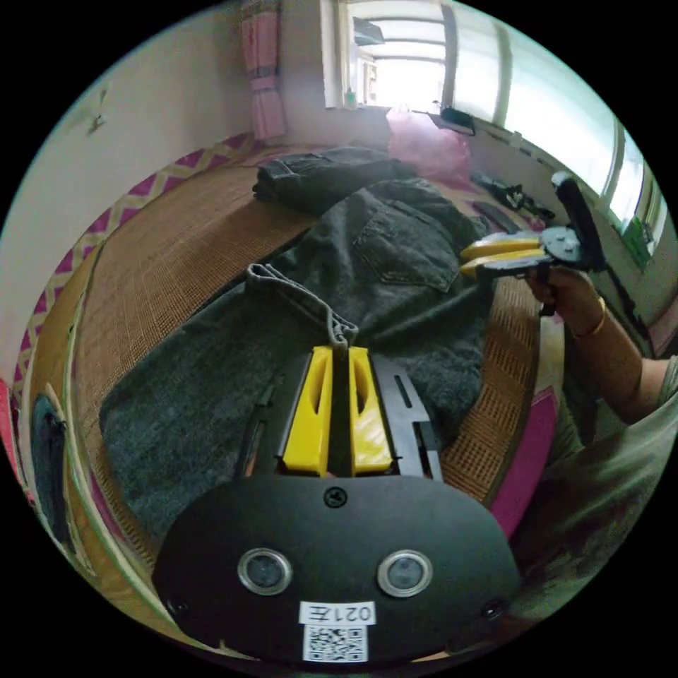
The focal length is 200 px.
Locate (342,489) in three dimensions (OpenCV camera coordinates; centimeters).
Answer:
(0.0, 4.2, 4.8)

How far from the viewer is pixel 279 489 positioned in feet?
0.155

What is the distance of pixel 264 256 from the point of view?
22.2 cm

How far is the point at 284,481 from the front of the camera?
4.9 cm

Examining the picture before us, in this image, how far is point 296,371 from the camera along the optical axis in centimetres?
10.0

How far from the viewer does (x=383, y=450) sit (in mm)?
65

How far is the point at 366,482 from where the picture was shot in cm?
4.9

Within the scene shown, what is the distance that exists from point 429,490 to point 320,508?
3.2 centimetres

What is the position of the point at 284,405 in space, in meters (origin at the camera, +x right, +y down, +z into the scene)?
(-0.026, 0.026, 0.081)

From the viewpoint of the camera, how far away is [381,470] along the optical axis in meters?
0.060

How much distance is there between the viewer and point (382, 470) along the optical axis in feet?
0.197

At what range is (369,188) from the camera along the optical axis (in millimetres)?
284

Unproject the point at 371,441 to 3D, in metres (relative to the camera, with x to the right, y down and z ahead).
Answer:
(0.010, 0.036, 0.068)
